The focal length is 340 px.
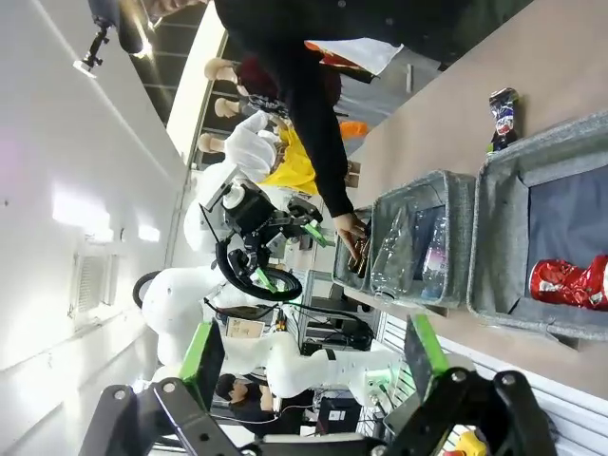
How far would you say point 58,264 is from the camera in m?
2.109

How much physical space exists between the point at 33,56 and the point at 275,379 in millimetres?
2159

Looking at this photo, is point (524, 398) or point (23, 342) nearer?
point (524, 398)

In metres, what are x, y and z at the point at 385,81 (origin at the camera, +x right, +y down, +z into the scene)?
(0.522, -1.004, 2.043)

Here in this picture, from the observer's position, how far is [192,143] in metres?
5.767

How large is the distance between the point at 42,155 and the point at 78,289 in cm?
122.5

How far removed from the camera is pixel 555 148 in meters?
0.328

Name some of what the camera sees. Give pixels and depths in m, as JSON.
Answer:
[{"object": "red can", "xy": [570, 281], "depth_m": 0.300}]

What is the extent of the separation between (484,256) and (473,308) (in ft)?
0.255

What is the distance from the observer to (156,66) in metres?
5.166

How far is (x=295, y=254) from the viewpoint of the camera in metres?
2.992

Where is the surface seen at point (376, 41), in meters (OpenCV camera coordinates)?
(0.275, -0.745, 1.154)

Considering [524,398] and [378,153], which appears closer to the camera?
[524,398]

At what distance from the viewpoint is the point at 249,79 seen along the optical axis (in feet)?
6.569

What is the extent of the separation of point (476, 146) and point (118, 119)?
323.3 centimetres

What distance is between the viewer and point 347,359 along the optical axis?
102.1 centimetres

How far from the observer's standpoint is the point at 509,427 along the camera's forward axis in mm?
75

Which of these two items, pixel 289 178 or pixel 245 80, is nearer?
pixel 245 80
